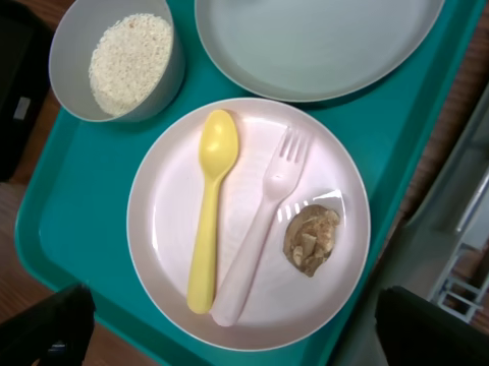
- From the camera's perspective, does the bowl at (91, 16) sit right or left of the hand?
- left
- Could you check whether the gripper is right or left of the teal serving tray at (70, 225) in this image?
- right
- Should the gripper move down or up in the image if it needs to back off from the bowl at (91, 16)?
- down
